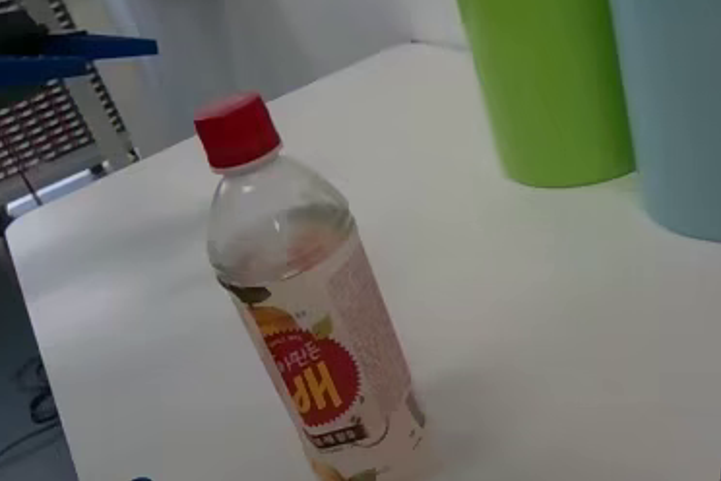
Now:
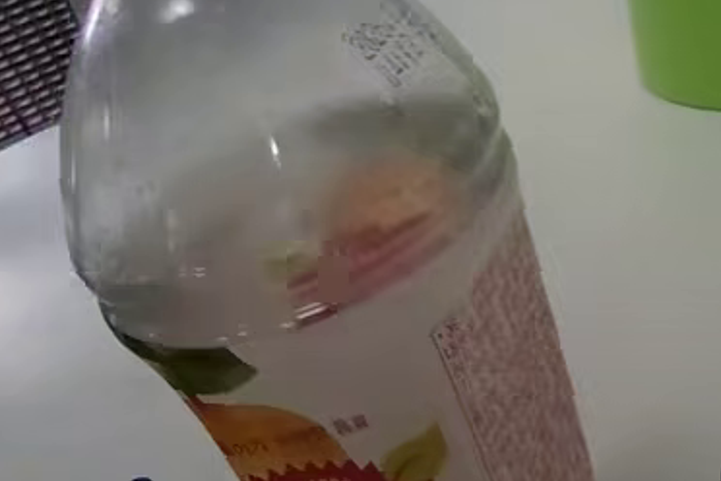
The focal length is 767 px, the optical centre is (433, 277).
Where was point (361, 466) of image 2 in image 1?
[304, 330]
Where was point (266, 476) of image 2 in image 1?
[272, 334]
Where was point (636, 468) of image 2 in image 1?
[450, 376]
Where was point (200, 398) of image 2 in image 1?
[251, 305]
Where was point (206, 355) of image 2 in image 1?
[254, 288]
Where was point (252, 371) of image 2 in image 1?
[269, 294]
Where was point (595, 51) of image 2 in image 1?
[476, 138]
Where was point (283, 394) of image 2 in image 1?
[279, 302]
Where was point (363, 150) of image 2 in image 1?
[303, 227]
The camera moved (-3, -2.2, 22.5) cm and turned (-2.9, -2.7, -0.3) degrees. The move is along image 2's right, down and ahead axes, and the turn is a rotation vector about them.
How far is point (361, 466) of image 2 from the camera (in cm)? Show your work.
In image 1: (304, 330)
Lens distortion: small
With the camera's turn undone = (304, 330) rotated by (2.9, 2.7, 0.3) degrees = (341, 290)
Shift in y = 290 - 466 = -176 px
Pixels from centre = 290 - 277 = 13 px
Depth = (focal length * move down - pixels from centre * move ahead) / shift = (767 * (-2.2) - 13 * 22.5) / (-176) = (-1687.4 - 292.5) / (-176) = -1979.9 / (-176) = 11.2 cm
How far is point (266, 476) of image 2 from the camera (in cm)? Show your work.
In image 1: (272, 334)
Lens distortion: small
With the camera's turn undone = (272, 334) rotated by (2.9, 2.7, 0.3) degrees = (310, 294)
Shift in y = 294 - 476 = -182 px
Pixels from centre = 294 - 277 = 17 px
Depth = (focal length * move down - pixels from centre * move ahead) / shift = (767 * (-2.2) - 17 * 22.5) / (-182) = (-1687.4 - 382.5) / (-182) = -2069.9 / (-182) = 11.4 cm
